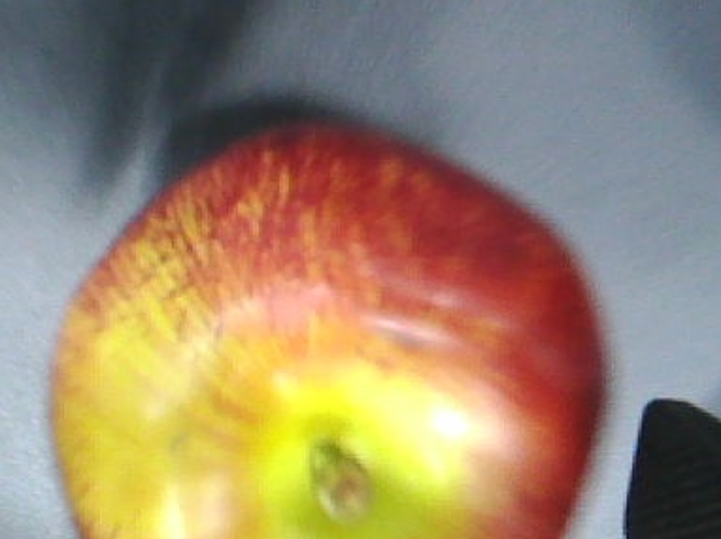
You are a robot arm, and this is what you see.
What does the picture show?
A blurry close-up of a red and yellow apple on a grey surface, with a black gripper tip at the right edge.
Range to the spot at pixel (289, 8)? Measure in inches. Roughly is fine. Number only.
6
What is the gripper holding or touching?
Nothing, as far as can be seen
Give the depth of the dark red apple at (329, 511) relative to the camera. Measure in inches. Roughly is fine. Number only.
4
Compute the depth of the spot at pixel (648, 366) in camera coordinates. Measure in inches. Roughly is fine. Number only.
8
Give me the direct distance from the dark red apple at (329, 511) to the spot at pixel (565, 423). Measure in inches. Roughly is fine. Number only.
1
